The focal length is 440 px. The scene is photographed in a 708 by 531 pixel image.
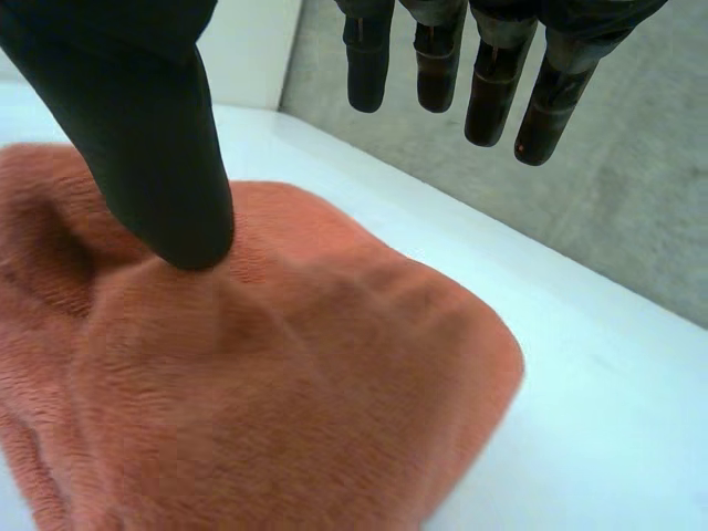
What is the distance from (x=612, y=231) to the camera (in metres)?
0.549

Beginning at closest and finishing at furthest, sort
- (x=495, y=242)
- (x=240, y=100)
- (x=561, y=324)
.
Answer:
1. (x=561, y=324)
2. (x=495, y=242)
3. (x=240, y=100)

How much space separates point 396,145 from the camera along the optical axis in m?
0.726

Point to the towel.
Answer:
[278,377]

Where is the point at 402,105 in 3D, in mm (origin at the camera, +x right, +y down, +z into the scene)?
(84, -253, 706)

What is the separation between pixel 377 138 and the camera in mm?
746

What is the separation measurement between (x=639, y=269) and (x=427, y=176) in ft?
1.054

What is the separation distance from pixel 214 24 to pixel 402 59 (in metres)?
0.303

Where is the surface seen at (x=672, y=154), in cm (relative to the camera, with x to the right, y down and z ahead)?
(37.1, -12.4, 49.7)

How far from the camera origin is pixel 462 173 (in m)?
0.661

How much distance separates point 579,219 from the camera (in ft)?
1.872

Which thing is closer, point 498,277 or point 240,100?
point 498,277

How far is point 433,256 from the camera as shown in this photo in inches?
19.15

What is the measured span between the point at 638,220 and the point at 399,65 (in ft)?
1.363

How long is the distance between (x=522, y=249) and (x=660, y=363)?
0.207m

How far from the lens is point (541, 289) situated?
474mm

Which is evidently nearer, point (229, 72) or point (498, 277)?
point (498, 277)

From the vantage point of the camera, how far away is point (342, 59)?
76.4cm
